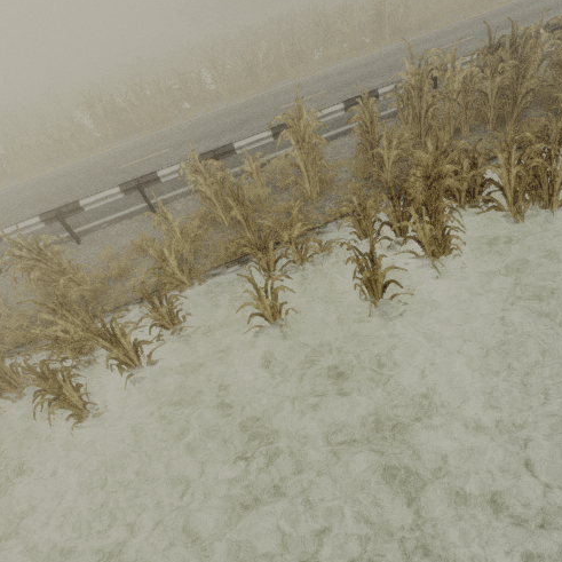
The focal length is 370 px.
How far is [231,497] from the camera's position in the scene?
4.59m

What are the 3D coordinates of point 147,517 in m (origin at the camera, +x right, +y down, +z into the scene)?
(-1.65, 2.95, 4.76)

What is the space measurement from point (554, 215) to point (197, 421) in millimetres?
6644

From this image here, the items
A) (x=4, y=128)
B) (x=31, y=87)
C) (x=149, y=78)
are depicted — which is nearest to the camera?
(x=4, y=128)

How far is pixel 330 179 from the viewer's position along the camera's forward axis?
7980mm

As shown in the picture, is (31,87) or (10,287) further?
(31,87)

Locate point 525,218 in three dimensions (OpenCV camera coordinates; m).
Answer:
(4.48, -1.15, 6.32)

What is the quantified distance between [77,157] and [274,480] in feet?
51.2

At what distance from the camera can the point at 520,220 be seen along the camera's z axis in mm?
5999

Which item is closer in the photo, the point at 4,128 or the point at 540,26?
the point at 540,26

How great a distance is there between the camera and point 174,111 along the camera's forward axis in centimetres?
1960

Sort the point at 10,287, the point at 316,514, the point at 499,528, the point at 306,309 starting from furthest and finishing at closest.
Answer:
the point at 10,287 → the point at 306,309 → the point at 316,514 → the point at 499,528

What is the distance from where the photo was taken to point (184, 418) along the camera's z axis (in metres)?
5.69

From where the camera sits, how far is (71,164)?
611 inches

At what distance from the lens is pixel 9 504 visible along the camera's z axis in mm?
5569

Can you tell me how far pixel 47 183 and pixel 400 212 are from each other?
1333 cm

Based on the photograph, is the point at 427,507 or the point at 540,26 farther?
the point at 540,26

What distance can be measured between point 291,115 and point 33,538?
780cm

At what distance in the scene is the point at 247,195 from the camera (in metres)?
7.77

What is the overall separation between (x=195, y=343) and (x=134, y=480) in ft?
7.57

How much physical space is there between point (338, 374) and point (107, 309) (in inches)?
171

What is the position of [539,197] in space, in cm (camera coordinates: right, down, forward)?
(447, -144, 595)

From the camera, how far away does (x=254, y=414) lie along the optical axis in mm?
5340
